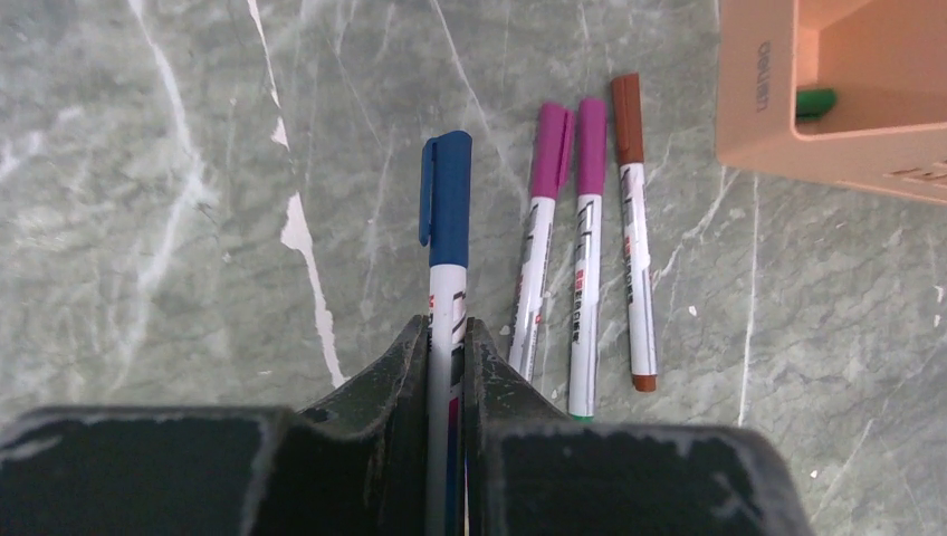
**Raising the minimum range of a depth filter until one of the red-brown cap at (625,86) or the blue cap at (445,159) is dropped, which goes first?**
the blue cap

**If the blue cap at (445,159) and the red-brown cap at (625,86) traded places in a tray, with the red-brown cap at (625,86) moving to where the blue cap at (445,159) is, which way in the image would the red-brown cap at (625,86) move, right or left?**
left

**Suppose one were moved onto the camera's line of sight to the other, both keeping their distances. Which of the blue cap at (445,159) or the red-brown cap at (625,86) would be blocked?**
the red-brown cap

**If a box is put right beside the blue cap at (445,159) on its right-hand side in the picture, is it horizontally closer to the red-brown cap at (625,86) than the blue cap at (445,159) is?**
yes

